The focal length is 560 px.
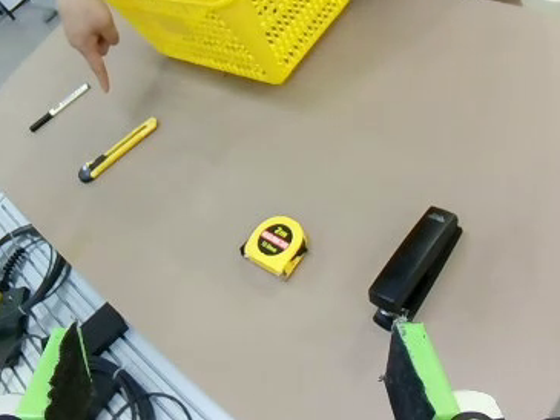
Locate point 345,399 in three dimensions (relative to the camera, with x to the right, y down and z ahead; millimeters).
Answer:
(61, 170, 482)

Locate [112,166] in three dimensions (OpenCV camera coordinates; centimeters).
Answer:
(-24.4, -6.2, 78.8)

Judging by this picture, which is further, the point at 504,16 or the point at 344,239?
the point at 504,16

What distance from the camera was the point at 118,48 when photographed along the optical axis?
3.205 ft

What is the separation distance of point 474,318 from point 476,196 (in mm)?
127

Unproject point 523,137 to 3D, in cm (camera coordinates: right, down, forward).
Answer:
(26.0, -7.2, 55.0)

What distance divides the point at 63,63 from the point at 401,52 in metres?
0.70

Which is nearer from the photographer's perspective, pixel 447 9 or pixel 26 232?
pixel 447 9

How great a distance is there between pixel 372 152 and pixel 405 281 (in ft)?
0.64

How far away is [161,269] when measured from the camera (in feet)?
2.12

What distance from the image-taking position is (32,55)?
3.690ft

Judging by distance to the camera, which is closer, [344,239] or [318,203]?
[344,239]

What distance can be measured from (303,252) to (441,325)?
6.45 inches

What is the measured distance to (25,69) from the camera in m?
1.10

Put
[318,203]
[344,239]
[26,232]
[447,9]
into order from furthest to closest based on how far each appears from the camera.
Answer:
1. [26,232]
2. [447,9]
3. [318,203]
4. [344,239]

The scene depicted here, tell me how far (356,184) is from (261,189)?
4.57 inches

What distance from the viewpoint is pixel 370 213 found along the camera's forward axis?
0.58 meters

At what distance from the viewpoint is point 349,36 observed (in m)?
0.74

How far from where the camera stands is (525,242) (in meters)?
0.49

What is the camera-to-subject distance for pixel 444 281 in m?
0.51

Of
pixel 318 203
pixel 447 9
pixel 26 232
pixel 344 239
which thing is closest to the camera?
pixel 344 239

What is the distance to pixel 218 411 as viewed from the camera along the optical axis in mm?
676

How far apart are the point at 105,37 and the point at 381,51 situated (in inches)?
15.15
